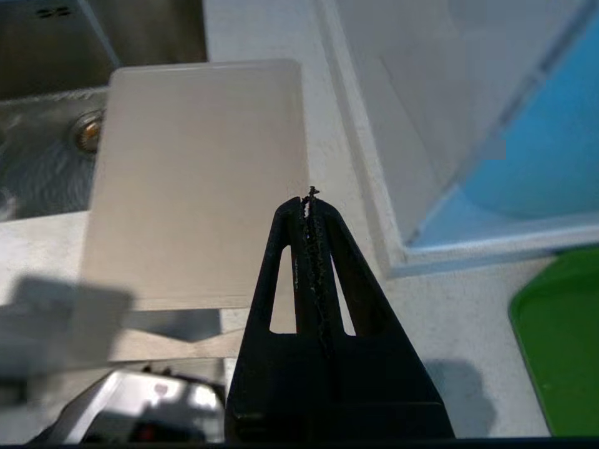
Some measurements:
The range from the camera to the point at (214,171) is 19 inches.
From where the picture was taken, the cutting board at (192,181) is about 19 inches away.
Of the two, the point at (457,65) and the green slab at (597,337), the farther is the green slab at (597,337).
